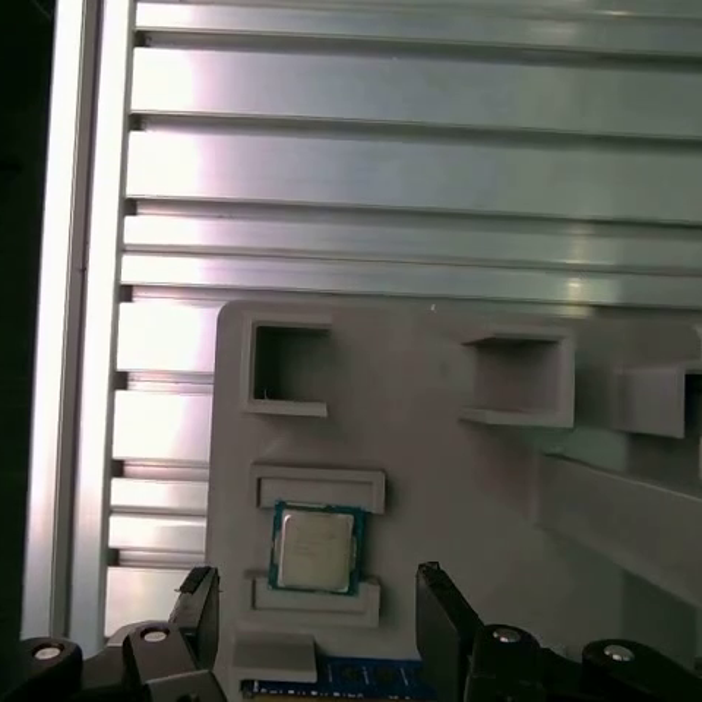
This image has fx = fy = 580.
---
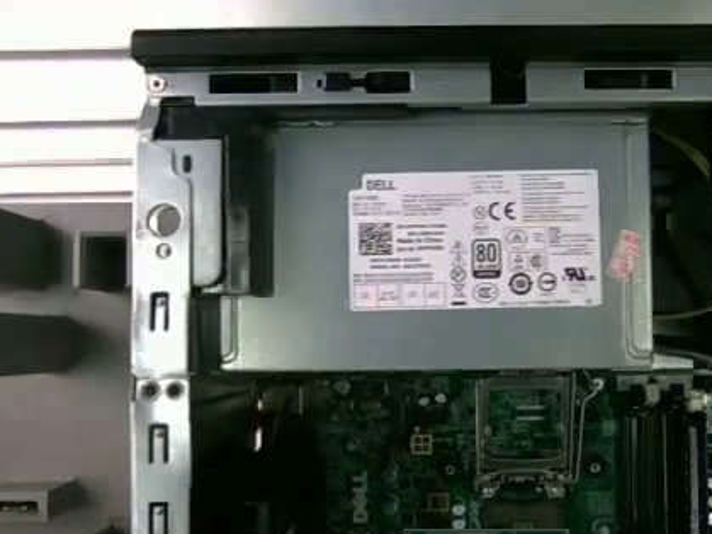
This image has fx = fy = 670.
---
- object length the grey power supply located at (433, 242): 11.6 cm
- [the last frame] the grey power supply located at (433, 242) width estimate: 7.9 cm
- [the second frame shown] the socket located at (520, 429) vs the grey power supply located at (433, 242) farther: the socket
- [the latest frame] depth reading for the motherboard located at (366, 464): 34.6 cm
